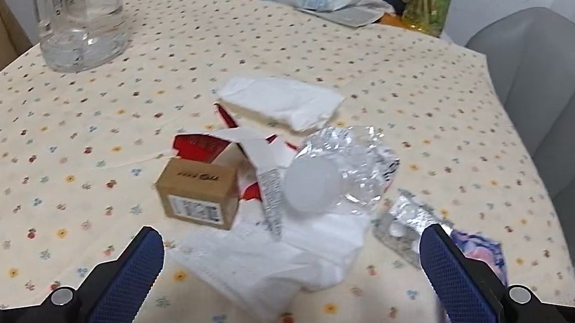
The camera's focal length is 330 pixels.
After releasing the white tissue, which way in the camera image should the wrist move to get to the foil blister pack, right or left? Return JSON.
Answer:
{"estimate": "right"}
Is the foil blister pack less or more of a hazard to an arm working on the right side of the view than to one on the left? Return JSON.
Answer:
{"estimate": "more"}
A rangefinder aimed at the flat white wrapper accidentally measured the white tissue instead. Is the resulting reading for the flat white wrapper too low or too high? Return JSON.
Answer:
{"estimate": "too high"}
